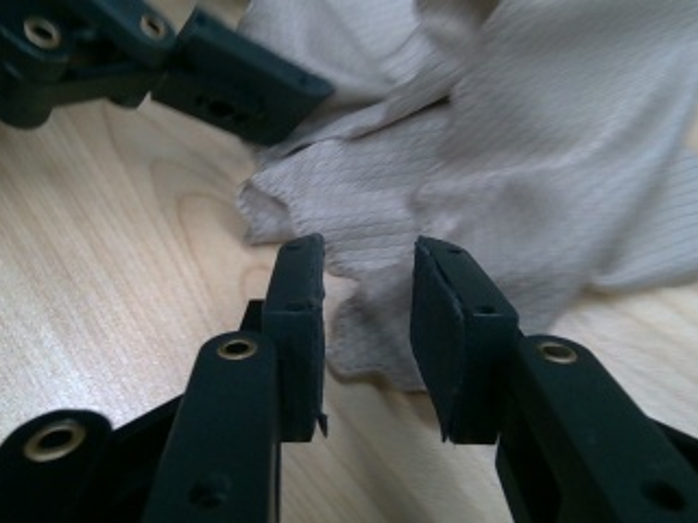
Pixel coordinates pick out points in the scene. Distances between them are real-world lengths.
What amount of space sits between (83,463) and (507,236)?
87mm

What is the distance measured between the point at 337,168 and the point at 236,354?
63 mm

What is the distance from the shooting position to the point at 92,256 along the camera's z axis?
0.119 m

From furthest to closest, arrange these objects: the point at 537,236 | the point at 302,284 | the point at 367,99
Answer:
the point at 367,99, the point at 537,236, the point at 302,284

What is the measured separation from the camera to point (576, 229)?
0.349 feet

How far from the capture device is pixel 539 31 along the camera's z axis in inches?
4.40

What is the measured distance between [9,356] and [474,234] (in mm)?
111

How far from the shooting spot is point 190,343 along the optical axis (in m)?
0.111

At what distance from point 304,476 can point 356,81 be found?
0.310 feet

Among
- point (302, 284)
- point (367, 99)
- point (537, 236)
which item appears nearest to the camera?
point (302, 284)

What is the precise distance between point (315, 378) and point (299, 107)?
69 millimetres

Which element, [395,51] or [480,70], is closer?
[480,70]

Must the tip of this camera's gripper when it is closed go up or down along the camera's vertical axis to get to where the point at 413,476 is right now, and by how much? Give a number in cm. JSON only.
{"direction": "down", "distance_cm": 3.8}

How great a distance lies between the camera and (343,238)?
0.107 metres

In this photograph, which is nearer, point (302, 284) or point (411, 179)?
point (302, 284)

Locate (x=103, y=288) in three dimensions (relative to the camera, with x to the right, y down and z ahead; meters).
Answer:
(-0.061, 0.007, 0.115)

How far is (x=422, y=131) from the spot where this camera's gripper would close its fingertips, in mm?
43

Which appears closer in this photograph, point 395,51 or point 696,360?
point 696,360

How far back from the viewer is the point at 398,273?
10.3 centimetres

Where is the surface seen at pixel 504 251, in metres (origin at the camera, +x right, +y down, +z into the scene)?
(0.033, -0.002, 0.101)

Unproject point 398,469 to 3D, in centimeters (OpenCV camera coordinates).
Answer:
(1.1, 4.5, 10.3)

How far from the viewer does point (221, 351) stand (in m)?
0.067

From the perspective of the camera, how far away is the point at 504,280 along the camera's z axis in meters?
0.099

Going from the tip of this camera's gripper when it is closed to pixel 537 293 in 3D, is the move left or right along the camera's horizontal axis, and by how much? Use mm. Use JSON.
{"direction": "right", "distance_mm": 35}

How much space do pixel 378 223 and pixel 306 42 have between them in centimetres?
5.3

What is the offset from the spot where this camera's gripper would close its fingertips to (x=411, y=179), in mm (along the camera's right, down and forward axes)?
(11, -28, 3)

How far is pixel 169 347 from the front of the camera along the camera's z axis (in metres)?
0.110
